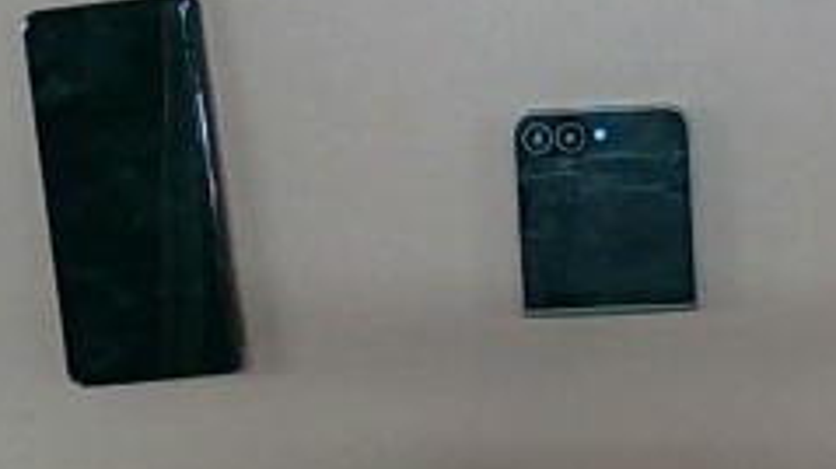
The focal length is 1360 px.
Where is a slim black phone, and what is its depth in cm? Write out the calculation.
Location: (117, 71)
Edge pixels: (109, 4), (158, 379)
Span in pixels = √((158 - 109)² + (379 - 4)²) = 378 px
Actual span ≈ 15.6 cm
Depth = focal length × actual span / span in pixels = 1360 × 15.6 / 378 = 56.1 cm
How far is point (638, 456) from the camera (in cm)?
56.7
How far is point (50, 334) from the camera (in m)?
0.57
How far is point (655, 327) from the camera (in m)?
0.56
